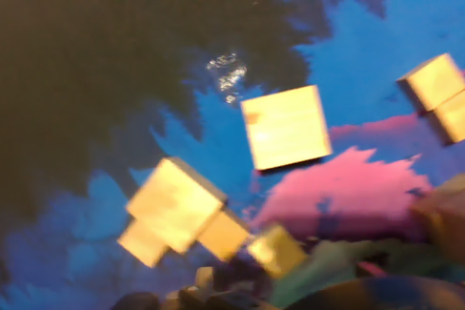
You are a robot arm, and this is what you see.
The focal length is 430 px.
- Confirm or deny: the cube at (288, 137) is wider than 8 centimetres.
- No.
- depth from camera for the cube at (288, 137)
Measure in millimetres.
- 296 millimetres.
